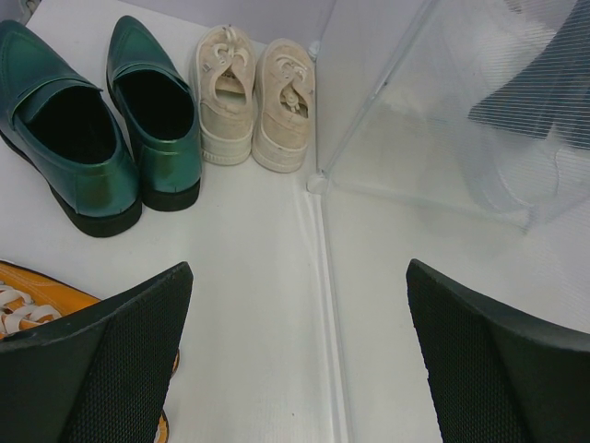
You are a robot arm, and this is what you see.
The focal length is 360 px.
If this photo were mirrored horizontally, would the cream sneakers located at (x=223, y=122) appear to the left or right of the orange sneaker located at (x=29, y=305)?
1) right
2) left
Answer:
2
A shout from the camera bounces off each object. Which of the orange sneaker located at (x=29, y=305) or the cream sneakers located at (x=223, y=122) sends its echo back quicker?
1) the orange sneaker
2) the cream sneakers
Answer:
1
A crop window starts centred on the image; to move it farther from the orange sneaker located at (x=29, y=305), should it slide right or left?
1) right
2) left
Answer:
1
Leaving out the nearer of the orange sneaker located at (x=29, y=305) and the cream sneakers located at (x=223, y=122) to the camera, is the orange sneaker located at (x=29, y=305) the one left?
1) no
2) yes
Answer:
1
